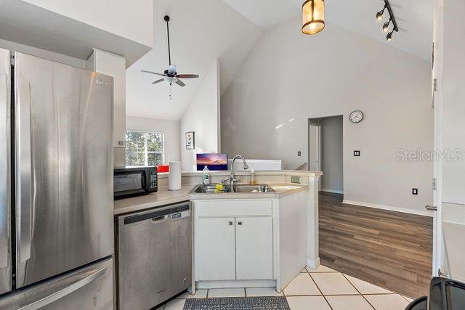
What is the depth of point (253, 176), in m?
2.45
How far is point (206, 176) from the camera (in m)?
2.35
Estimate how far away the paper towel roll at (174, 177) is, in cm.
208.8
